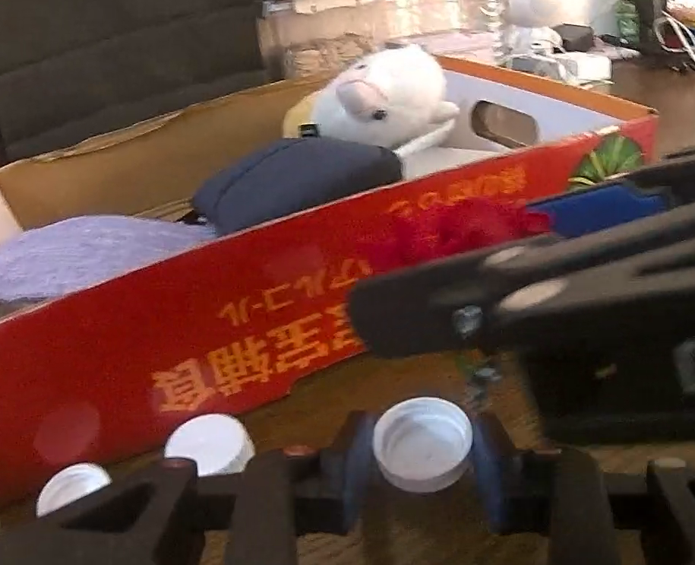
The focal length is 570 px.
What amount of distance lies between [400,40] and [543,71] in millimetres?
168

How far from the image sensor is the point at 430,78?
0.281m

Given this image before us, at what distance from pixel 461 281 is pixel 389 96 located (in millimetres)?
195

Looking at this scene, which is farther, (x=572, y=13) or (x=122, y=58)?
(x=572, y=13)

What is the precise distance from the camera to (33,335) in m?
0.155

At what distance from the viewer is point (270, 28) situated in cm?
50.2

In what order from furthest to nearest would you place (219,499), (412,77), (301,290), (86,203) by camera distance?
(86,203) > (412,77) > (301,290) > (219,499)

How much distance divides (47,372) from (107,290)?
0.036 metres

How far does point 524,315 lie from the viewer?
0.062 m

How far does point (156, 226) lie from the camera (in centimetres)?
27.5

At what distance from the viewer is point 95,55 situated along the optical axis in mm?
446

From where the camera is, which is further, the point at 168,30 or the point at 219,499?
the point at 168,30

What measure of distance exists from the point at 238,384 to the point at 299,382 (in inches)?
1.09

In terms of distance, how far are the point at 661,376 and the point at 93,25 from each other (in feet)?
1.706

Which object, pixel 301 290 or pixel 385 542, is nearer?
pixel 385 542

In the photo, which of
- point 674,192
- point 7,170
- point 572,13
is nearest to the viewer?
point 674,192

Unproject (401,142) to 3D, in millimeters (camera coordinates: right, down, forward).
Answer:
(27, -73, 291)

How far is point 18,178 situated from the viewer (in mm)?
331

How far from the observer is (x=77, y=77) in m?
0.448

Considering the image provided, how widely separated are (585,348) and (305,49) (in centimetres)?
50.9

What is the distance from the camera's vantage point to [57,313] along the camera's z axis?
15.6 cm

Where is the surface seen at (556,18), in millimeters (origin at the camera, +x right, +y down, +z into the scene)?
(264, -349, 650)

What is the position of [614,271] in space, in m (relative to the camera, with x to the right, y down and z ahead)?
(0.030, -0.001, 0.060)
